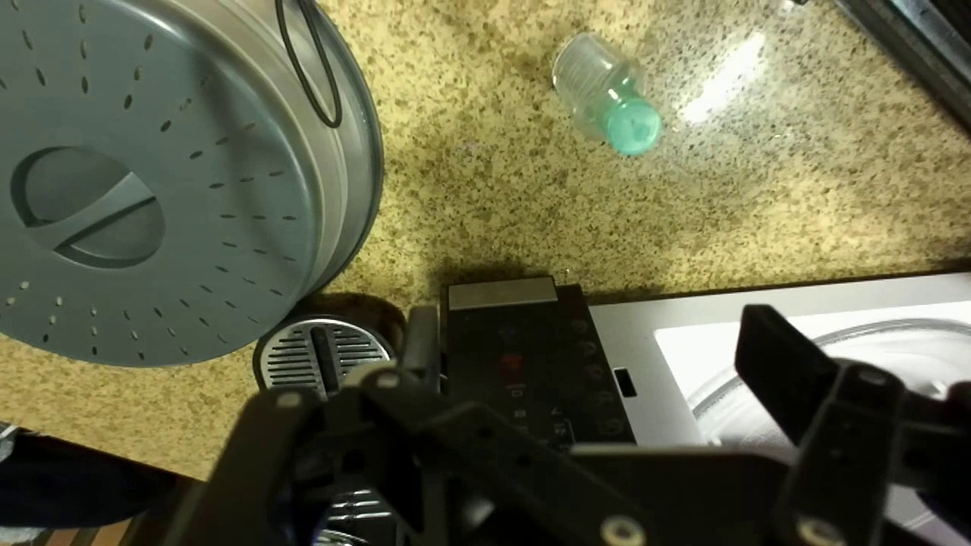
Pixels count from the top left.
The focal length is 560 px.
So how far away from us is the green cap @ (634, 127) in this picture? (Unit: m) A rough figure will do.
0.23 metres

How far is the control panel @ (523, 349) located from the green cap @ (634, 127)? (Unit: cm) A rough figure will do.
15 centimetres

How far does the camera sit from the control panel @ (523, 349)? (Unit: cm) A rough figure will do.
33 centimetres

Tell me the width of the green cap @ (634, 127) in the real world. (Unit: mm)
25 millimetres

